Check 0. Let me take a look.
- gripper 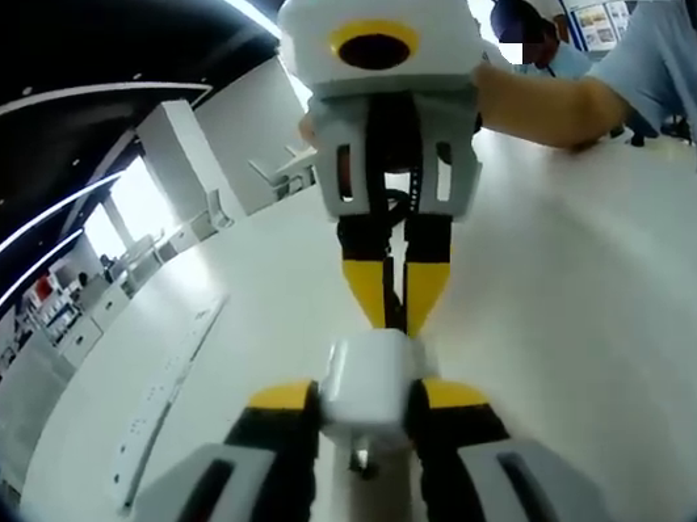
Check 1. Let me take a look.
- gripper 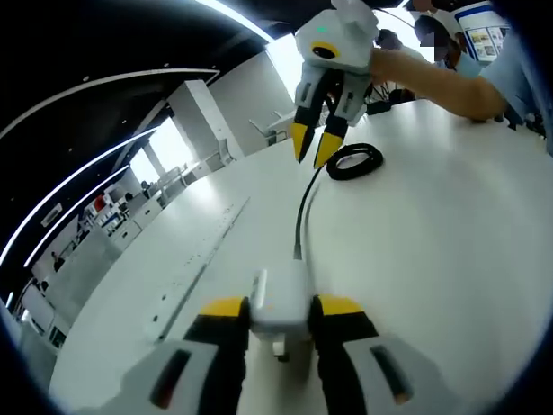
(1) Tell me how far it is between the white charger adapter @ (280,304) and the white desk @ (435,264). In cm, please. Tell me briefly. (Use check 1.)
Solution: Somewhere around 10.8 centimeters.
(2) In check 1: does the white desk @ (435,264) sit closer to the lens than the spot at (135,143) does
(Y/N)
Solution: Y
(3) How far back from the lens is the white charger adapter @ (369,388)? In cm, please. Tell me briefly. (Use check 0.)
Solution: The white charger adapter @ (369,388) sits about 9.1 centimeters away.
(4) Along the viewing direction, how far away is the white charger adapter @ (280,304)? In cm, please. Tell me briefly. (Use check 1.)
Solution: 8.9 centimeters or so.
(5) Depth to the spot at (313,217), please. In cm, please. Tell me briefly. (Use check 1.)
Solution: The camera is 21.0 centimeters from the spot at (313,217).
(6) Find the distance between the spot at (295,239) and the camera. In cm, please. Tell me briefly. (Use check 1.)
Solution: Depth: 18.9 centimeters.
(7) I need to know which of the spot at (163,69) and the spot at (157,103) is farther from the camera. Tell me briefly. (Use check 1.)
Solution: The spot at (157,103) is further away.
